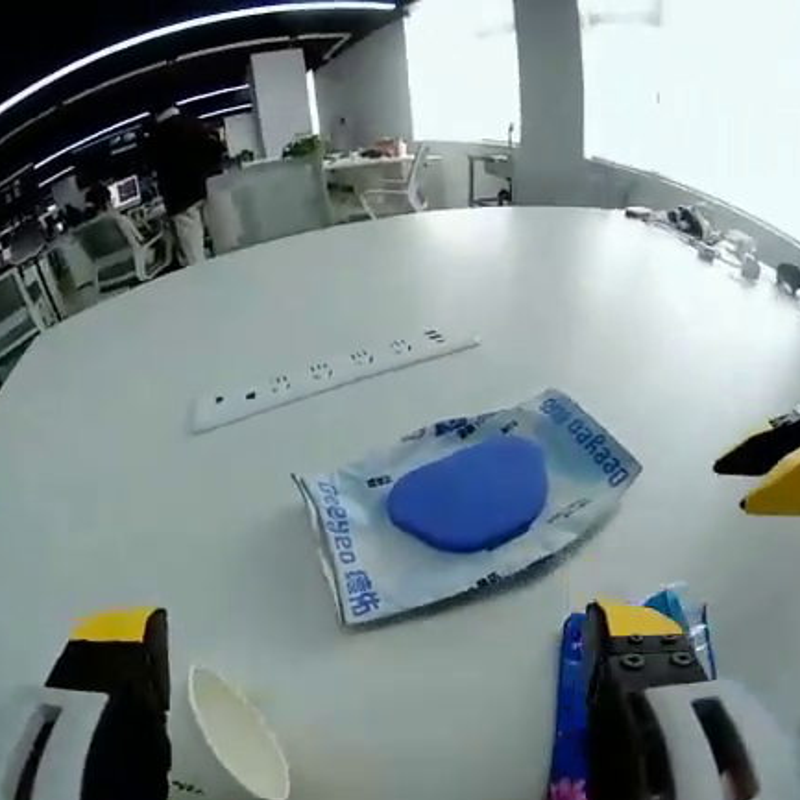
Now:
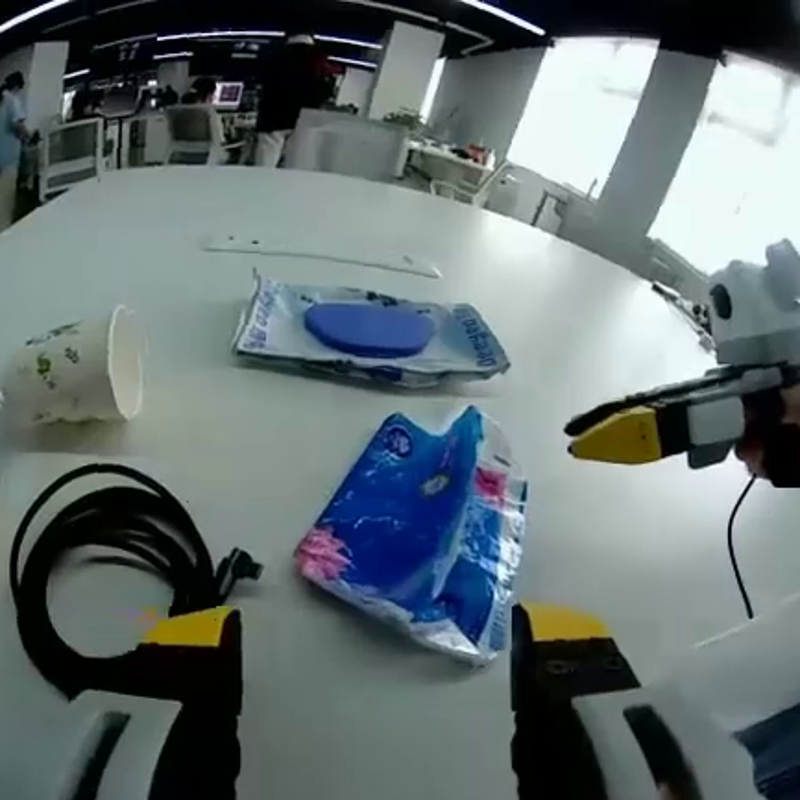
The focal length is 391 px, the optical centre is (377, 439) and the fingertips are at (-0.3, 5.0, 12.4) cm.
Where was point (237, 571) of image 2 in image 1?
out of view
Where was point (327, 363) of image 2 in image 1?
[467, 592]
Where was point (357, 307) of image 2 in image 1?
[441, 466]
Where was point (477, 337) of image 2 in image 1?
[594, 444]
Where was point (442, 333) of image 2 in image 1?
[550, 453]
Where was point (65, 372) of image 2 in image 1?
out of view
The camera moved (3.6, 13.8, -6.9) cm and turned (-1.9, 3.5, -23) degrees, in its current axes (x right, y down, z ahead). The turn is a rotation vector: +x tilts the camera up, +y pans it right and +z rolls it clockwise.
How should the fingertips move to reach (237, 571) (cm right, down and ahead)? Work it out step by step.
Same point in image 1: out of view, so can't triangulate
Depth ≈ 15.6 cm
Right of the camera ≈ -6.1 cm
Down from the camera ≈ 5.8 cm
Offset = (right, down, depth) − fingertips = (-6.1, 5.8, 15.6) − (-0.3, 5.0, 12.4) = (-5.8, 0.8, 3.2) cm
If I closed now, would that point be between the fingertips? no
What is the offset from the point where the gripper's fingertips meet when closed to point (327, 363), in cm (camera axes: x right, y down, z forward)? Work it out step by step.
Same point in image 1: (467, 592)
Lens distortion: small
Corrected for the turn = (467, 592) rotated by (1.9, -3.5, 23) degrees = (379, 594)
Shift in y = 594 − 363 = 231 px
Pixels from centre = 594 − 439 = 155 px
Depth = (focal length × move down − pixels from centre × move ahead) / shift = (391 × 13.8 − 155 × (-6.9)) / 231 = (5395.8 − (-1069.5)) / 231 = 6465.3 / 231 = 28.0 cm
Right of the camera ≈ -3.6 cm
Down from the camera ≈ -5.6 cm
Offset = (right, down, depth) − fingertips = (-3.6, -5.6, 28.0) − (-0.3, 5.0, 12.4) = (-3.3, -10.6, 15.6) cm
If I closed now, would that point be between the fingertips? no
